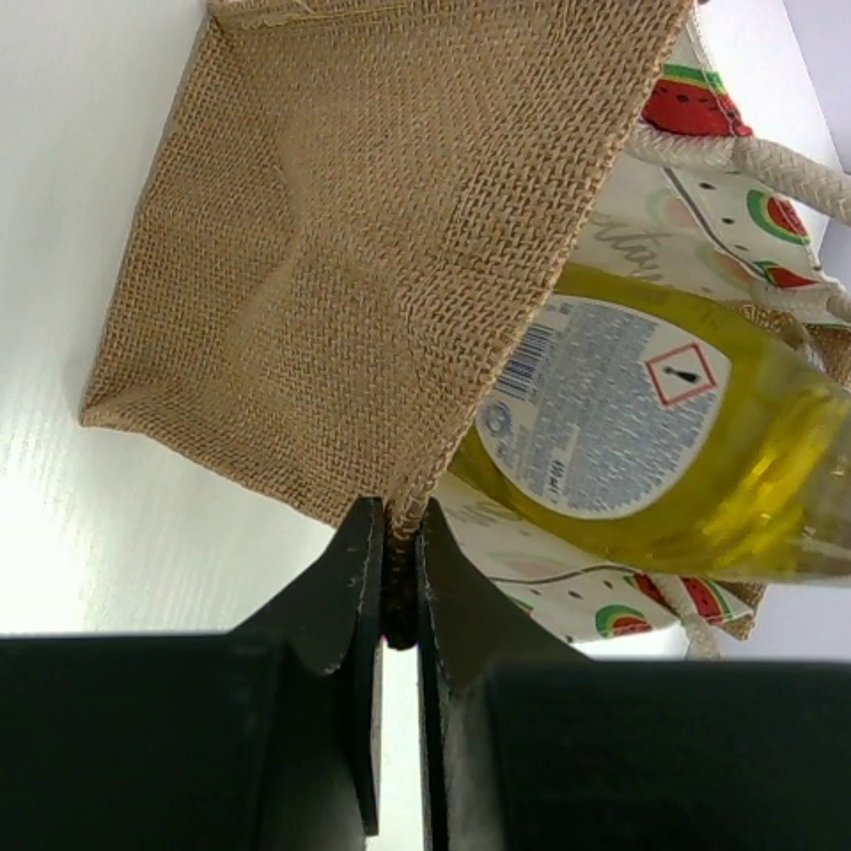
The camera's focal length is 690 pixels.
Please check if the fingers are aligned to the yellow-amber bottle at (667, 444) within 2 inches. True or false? false
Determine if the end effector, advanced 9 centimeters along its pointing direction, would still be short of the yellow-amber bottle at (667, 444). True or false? false
